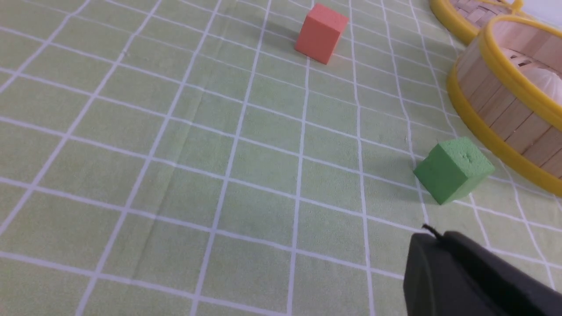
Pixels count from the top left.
As seen in the photo, which lies farther from the camera: point column 234, row 141 or point column 266, row 71?
point column 266, row 71
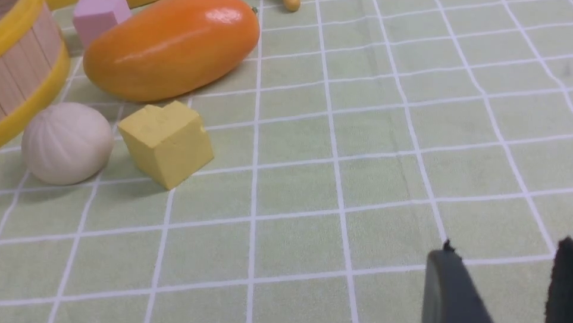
As seen in the photo, which lies farther from the camera: point column 238, row 84 or point column 142, row 269?
point column 238, row 84
